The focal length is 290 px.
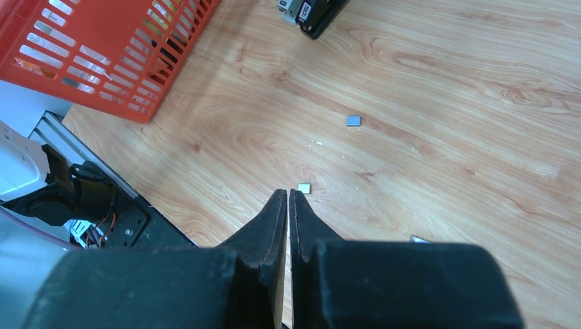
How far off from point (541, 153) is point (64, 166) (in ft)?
1.914

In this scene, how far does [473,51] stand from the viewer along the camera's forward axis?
34.9cm

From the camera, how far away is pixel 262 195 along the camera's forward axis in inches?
15.78

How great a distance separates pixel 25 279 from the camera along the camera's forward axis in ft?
1.718

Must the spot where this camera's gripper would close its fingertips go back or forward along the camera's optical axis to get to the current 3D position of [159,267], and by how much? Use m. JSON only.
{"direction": "back", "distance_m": 0.117}

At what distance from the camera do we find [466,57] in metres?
0.350

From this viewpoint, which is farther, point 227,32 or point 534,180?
point 227,32

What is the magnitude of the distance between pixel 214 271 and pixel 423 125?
36.3cm

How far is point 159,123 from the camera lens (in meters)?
0.505

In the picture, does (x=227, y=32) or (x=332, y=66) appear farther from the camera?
(x=227, y=32)

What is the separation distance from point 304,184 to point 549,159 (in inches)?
10.30

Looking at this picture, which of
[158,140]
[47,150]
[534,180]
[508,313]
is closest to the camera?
[508,313]

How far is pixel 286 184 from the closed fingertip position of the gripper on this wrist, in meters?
0.243

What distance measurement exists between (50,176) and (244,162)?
0.243 meters

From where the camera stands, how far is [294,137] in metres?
0.406

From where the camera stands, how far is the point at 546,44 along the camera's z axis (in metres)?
0.323

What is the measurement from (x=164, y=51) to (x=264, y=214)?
46.3 centimetres

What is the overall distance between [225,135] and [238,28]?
0.192 metres

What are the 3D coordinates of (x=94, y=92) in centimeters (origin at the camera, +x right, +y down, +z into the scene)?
(-26.6, -9.7, 40.1)

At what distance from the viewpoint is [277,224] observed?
9.6 centimetres

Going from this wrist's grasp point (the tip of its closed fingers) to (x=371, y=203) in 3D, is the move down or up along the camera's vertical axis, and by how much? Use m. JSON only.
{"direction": "down", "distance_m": 0.030}

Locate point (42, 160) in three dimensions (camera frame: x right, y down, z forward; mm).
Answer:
(-303, -3, 359)

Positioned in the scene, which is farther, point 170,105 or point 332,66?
point 170,105

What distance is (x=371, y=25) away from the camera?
40.6cm

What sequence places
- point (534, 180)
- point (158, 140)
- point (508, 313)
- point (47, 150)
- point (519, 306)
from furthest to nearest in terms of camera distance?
point (158, 140) > point (47, 150) > point (534, 180) > point (519, 306) > point (508, 313)

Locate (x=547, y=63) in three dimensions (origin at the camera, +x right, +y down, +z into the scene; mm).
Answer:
(284, -109, 318)

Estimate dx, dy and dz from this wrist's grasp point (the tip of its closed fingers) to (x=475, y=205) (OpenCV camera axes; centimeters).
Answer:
(20.6, 2.7, 16.0)
